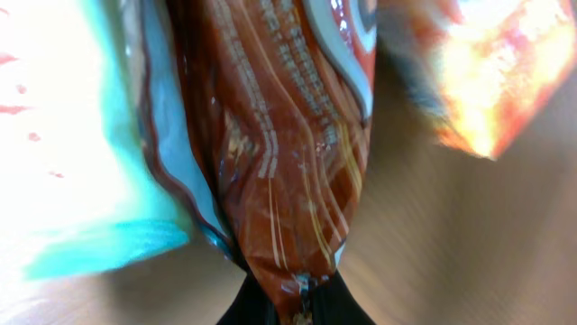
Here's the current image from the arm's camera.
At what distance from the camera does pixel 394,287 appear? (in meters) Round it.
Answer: Depth: 0.15 meters.
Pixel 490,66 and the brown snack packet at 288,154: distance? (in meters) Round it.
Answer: It comes to 0.08 meters.
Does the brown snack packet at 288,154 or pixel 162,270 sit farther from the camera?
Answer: Pixel 162,270 is deeper.
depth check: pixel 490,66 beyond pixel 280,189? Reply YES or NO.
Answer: YES
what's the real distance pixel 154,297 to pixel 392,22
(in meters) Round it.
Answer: My estimate is 0.12 meters.
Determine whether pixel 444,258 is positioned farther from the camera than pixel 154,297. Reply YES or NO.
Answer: YES
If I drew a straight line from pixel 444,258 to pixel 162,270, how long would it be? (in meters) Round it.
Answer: It comes to 0.15 meters.
